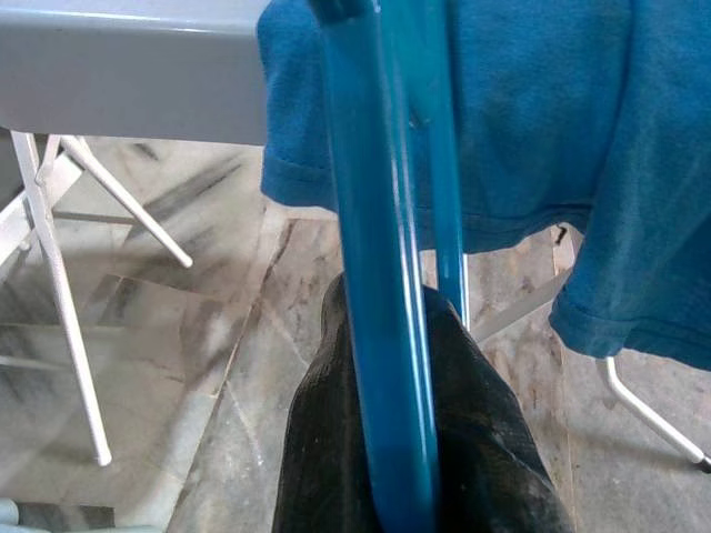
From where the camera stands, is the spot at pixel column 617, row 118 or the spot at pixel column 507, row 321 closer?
The spot at pixel column 617, row 118
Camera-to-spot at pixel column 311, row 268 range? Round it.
98 cm
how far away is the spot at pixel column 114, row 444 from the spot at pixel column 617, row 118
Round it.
89 cm
